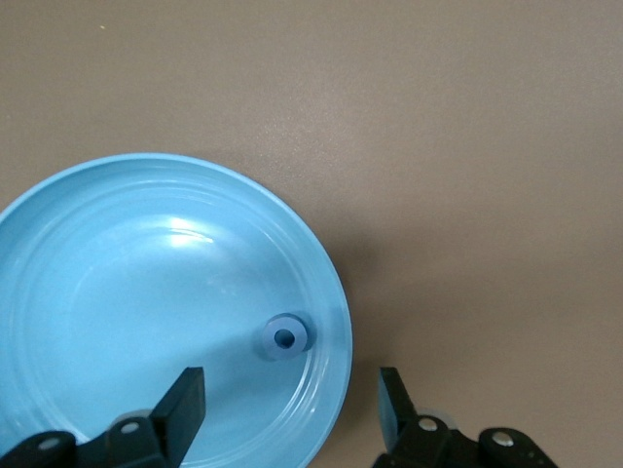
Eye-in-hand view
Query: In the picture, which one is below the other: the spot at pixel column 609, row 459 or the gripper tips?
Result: In the picture, the spot at pixel column 609, row 459 is below the gripper tips.
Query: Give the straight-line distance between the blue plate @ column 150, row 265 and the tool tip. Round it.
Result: Close to 10 cm.
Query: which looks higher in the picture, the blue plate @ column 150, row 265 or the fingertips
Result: The blue plate @ column 150, row 265 is higher in the picture.
